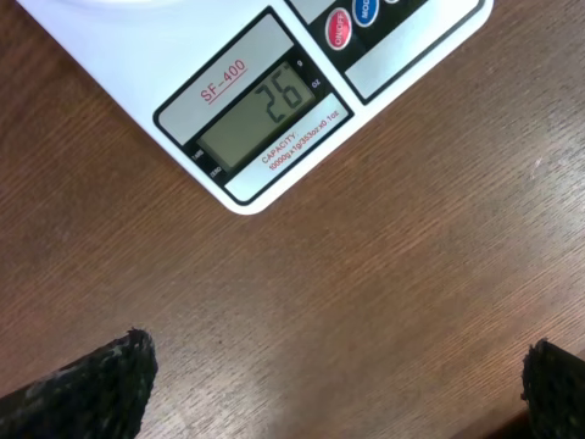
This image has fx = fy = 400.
Find the gripper displacement, left-right and up-down in the camera view, that aligns it with the scale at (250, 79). Measure in centimeters. left: 4.0 cm / up: 5.2 cm
What forward distance along the gripper's axis separates the fingertips from the scale (centimeters)? 10.4 cm
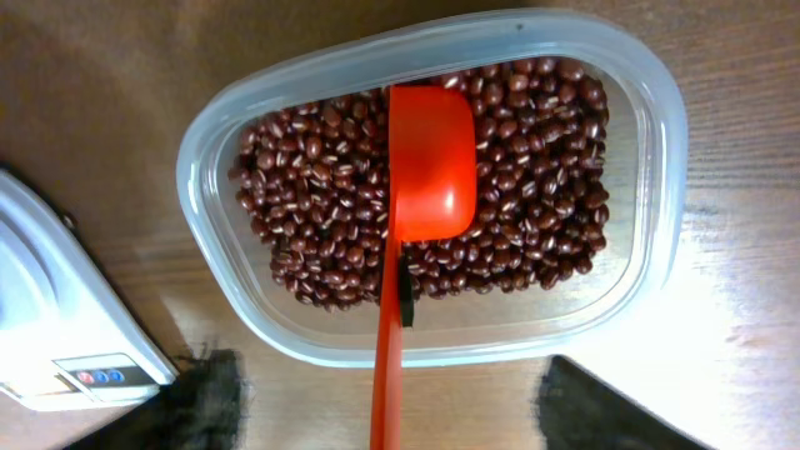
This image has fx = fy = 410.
Find the gripper displacement, left-right and up-down in the camera view, that aligns it with the orange-red scoop at (431, 130). Measure in centimeters. right: 1.1 cm / up: 4.4 cm
What forward distance along the gripper's axis separates the fingertips from the orange-red scoop at (431, 130) (centimeters)? 5.9 cm
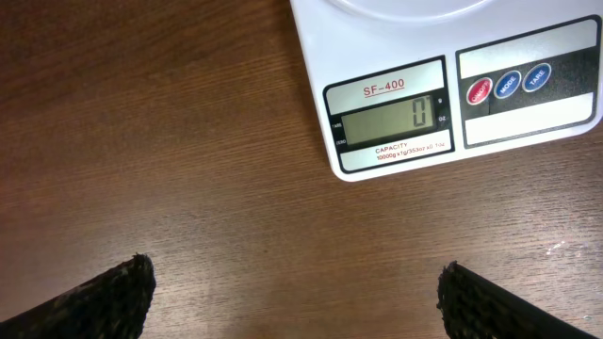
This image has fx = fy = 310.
Find the gripper displacement, left-right and up-down in the camera view, that aligns it with the scale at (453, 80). Measure in centimeters. right: 8.4 cm / up: 4.3 cm
What forward distance along the gripper's axis separates the fingertips from the scale (centimeters)? 10.2 cm
